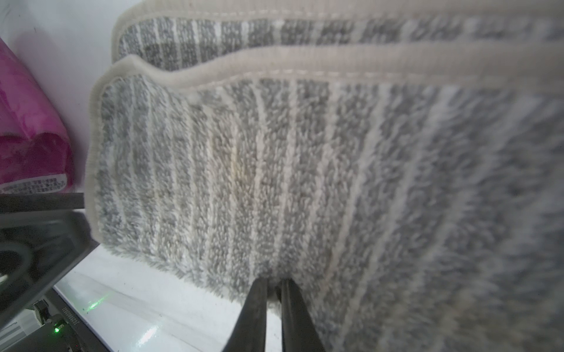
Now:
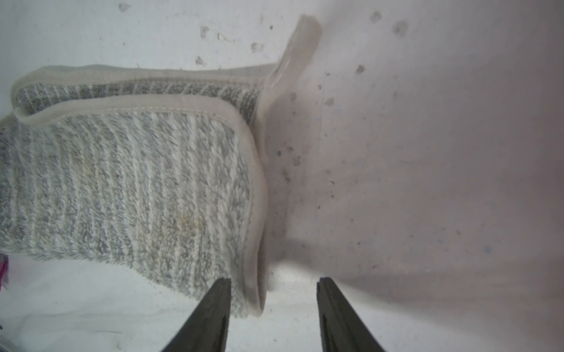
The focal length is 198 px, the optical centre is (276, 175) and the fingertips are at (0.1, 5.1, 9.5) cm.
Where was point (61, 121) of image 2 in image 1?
[226, 86]
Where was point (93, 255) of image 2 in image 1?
[225, 293]
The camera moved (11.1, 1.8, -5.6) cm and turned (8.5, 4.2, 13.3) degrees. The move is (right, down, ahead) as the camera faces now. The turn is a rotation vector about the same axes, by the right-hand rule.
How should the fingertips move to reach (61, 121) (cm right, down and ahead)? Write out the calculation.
Same point in image 1: (226, 86)
Lens distortion: small
With the camera's turn undone = (226, 86) rotated by (-8.5, -4.2, -13.3) degrees = (198, 132)
Parallax in x = 198 - 61 = 137 px
Pixels from centre = 198 - 276 = -78 px
Depth = (focal length * move right - pixels from centre * move ahead) / parallax = (198 * 11.1 - (-78) * (-5.6)) / 137 = (2197.8 - 436.8) / 137 = 1761 / 137 = 12.9 cm
Right of the camera: about -14.1 cm
Down from the camera: about -3.3 cm
From the fingertips = (right, down, depth) - fingertips = (-14.1, -3.3, 12.9) - (0.1, 5.1, 9.5) = (-14.2, -8.4, 3.4) cm
Is that point where the fingertips would close? no
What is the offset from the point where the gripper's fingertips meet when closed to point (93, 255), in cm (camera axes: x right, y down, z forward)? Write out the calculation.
Same point in image 1: (225, 293)
Lens distortion: small
With the camera's turn undone = (225, 293) rotated by (-8.5, -4.2, -13.3) degrees = (239, 352)
Parallax in x = 239 - 93 = 146 px
Pixels from centre = 239 - 276 = -37 px
Depth = (focal length * move right - pixels from centre * move ahead) / parallax = (198 * 11.1 - (-37) * (-5.6)) / 146 = (2197.8 - 207.2) / 146 = 1990.6 / 146 = 13.6 cm
Right of the camera: about -12.7 cm
Down from the camera: about 5.1 cm
From the fingertips = (right, down, depth) - fingertips = (-12.7, 5.1, 13.6) - (0.1, 5.1, 9.5) = (-12.8, 0.0, 4.1) cm
Is that point where the fingertips would close? no
